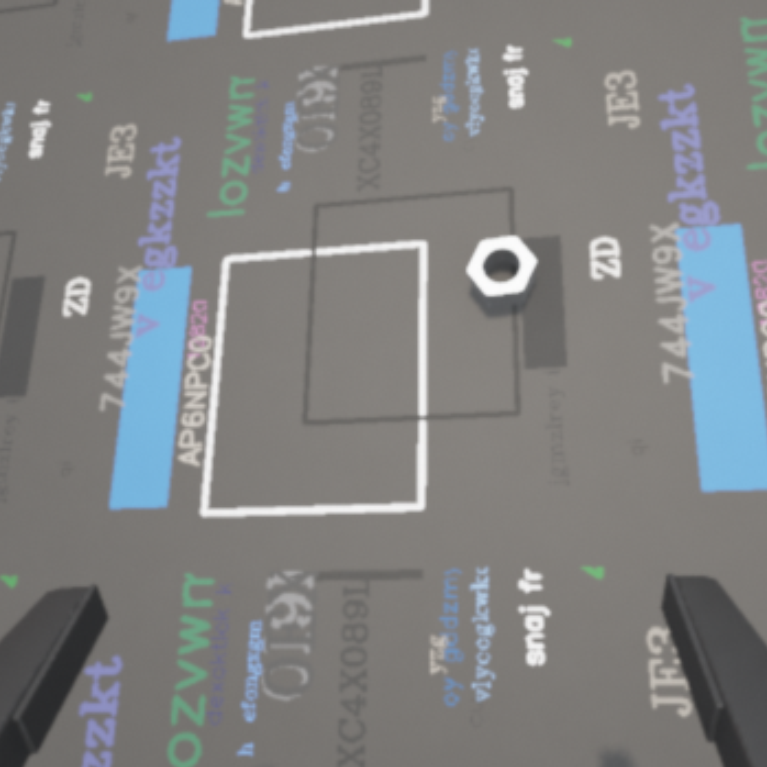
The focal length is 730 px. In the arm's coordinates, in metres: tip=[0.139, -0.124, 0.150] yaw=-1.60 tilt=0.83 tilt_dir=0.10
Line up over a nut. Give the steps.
Nut: pixel (502, 256)
Where the gripper would land if lowered straight down: (465, 610)
Gap right in the image ~ 0.013 m
Gap up in the image ~ 0.095 m
Image right, in the arm's axes = (cos(yaw), sin(yaw)) = (cos(-1.60), sin(-1.60)) = (-0.029, -1.000)
Image up, in the arm's axes = (-sin(yaw), cos(yaw)) = (1.000, -0.029)
Move = gap right * image right + gap up * image up = 0.013 * (-0.029, -1.000) + 0.095 * (1.000, -0.029) = (0.095, -0.016) m
Target = tip + move = (0.139, -0.124) + (0.095, -0.016) = (0.234, -0.140) m
Length of the move = sqrt(0.095**2 + (-0.016)**2) = 0.096 m
Lined up already (within 0.02 m)? 0.096 >= 0.02, so no
